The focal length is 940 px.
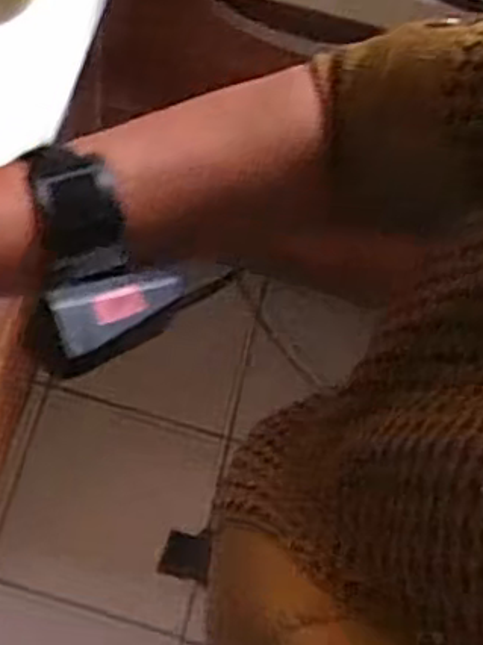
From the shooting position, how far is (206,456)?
145.9cm

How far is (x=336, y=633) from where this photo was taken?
0.922 feet

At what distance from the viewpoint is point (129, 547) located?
1418 mm

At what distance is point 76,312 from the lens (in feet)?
1.245

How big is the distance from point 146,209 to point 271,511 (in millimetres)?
141

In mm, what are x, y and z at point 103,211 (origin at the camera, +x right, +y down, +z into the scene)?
(-60, -48, 400)

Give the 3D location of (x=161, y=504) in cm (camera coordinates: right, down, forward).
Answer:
(-12.3, 26.7, 143.5)

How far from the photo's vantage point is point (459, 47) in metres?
0.393

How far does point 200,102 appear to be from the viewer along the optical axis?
0.440 m

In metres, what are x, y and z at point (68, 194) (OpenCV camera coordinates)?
(-0.072, -0.054, 0.386)

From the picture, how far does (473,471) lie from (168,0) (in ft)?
2.672

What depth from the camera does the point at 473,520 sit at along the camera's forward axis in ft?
0.870

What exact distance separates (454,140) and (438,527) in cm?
18.7

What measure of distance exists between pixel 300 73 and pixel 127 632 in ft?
3.721

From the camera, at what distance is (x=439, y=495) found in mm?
284

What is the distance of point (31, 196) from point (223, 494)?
141 mm

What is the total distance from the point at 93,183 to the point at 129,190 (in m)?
0.019

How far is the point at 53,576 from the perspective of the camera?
4.586 feet
